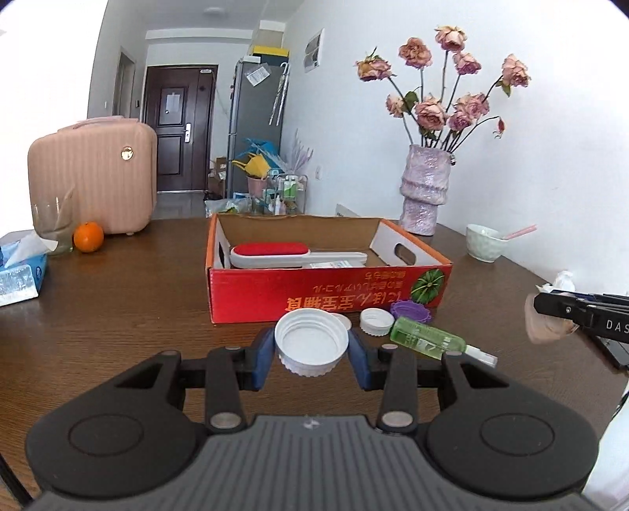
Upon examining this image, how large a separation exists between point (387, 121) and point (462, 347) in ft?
4.13

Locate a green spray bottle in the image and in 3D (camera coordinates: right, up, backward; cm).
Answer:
[430,341], at (12.8, -8.6, -29.5)

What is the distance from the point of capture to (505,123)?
2.121 feet

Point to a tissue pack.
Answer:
(21, 275)

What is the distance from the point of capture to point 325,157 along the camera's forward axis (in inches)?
76.33

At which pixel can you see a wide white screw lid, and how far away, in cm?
(312,341), 14.8 cm

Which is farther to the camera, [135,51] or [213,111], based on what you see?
[213,111]

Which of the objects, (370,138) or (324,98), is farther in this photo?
(324,98)

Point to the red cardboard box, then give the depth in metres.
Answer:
(326,293), 0.344 metres

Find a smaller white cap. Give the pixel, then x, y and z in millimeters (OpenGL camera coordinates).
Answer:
(376, 322), at (75, -70, -340)

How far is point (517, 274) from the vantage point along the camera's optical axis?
59.1cm

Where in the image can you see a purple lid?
(411,311)

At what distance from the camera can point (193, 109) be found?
155.08 inches

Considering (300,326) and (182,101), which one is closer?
(300,326)

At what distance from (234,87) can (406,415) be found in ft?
10.76

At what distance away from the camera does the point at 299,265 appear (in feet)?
1.57

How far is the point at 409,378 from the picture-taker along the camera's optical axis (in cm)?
7.9

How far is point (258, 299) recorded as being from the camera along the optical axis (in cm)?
32.2

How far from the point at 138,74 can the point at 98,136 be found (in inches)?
169.44

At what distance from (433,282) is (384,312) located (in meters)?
0.09

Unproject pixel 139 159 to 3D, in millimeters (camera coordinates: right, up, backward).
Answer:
(-340, 202, -478)

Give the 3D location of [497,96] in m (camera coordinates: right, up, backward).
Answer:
(0.553, 0.500, -0.650)

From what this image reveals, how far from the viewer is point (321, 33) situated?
1.80 metres
